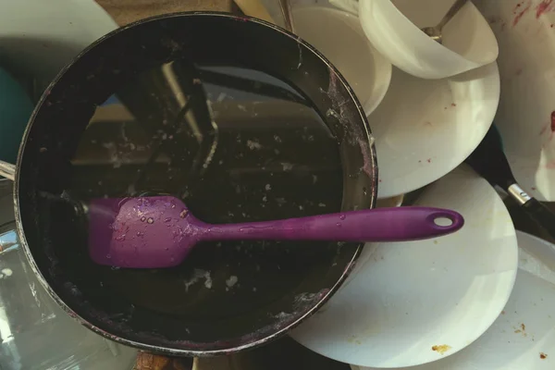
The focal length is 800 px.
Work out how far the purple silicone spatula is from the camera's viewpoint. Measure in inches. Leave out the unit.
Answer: 24.0
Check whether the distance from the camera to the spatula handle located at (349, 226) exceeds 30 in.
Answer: No
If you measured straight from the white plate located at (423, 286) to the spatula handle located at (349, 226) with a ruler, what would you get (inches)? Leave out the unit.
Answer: 6.7
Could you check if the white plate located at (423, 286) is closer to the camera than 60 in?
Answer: Yes
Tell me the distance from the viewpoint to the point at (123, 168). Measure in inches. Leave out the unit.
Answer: 25.6
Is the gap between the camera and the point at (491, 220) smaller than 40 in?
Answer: Yes
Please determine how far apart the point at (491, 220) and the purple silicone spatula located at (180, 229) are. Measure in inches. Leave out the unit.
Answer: 10.7
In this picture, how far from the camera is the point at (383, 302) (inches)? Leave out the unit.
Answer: 26.6
